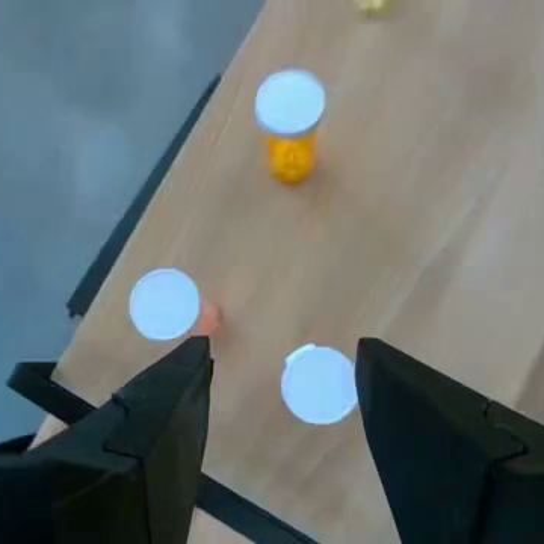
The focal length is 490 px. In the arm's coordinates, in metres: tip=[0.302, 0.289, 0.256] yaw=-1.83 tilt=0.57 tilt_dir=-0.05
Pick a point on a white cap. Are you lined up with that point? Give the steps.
White cap: pixel (165, 299)
Going straight down, the gripper lands at: (306, 371)
Error right in the picture ~ -0.048 m
Error up in the picture ~ 0.025 m
Picture right, in the arm's axes = (cos(yaw), sin(yaw)) = (cos(-1.83), sin(-1.83)) = (-0.256, -0.967)
Picture up, in the arm's axes = (-sin(yaw), cos(yaw)) = (0.967, -0.256)
Move = error right * picture right + error up * picture up = -0.048 * (-0.256, -0.967) + 0.025 * (0.967, -0.256) = (0.036, 0.040) m
Target = tip + move = (0.302, 0.289) + (0.036, 0.040) = (0.338, 0.329) m
Length of the move = sqrt(0.036**2 + 0.040**2) = 0.054 m
Lined up (within 0.02 m)? 0.054 >= 0.02, so no
